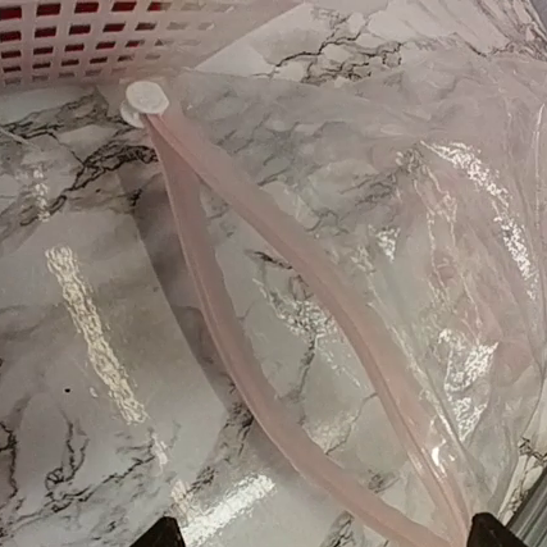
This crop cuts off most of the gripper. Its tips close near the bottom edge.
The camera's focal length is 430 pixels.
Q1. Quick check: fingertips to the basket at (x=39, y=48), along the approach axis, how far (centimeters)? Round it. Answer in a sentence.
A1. The approach depth from the fingertips to the basket at (x=39, y=48) is about 6 cm.

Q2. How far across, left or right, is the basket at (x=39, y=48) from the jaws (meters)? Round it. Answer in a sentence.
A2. The left/right displacement of the basket at (x=39, y=48) relative to the tool tip is 0.09 m left.

